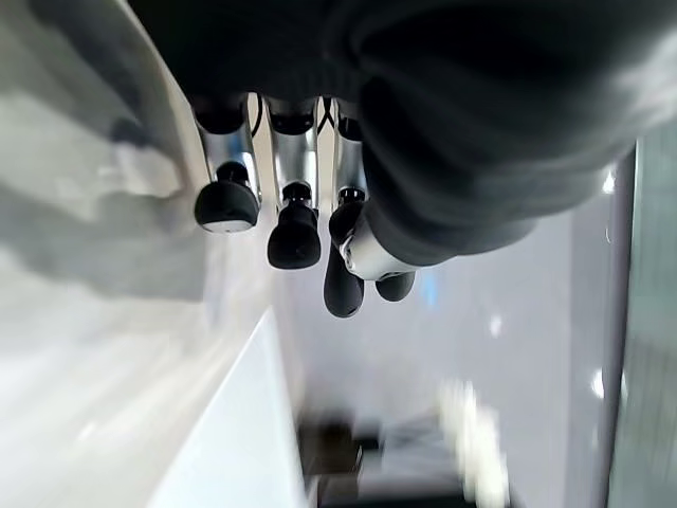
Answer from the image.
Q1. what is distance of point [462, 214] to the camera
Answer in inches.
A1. 2.6 inches

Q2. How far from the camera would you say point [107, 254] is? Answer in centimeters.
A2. 8.5 centimeters

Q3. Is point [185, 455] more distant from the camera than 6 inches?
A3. no

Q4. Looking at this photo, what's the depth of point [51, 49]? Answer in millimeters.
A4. 68 millimeters

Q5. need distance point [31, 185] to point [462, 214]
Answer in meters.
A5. 0.085 meters

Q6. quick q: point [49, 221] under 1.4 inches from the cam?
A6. no

